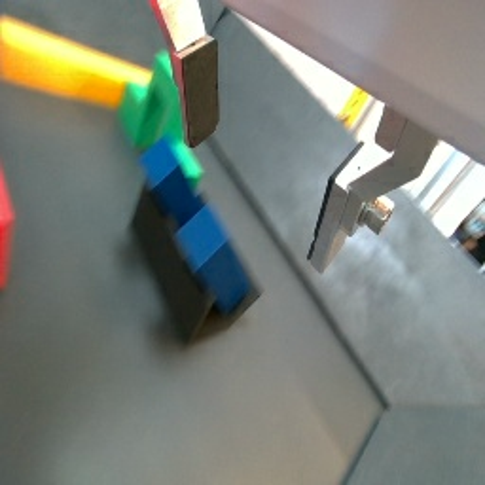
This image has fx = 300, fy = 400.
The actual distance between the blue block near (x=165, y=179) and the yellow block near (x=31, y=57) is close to 0.237 m.
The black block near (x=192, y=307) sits 0.252 m from the camera.
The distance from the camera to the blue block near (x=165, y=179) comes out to 0.247 m.
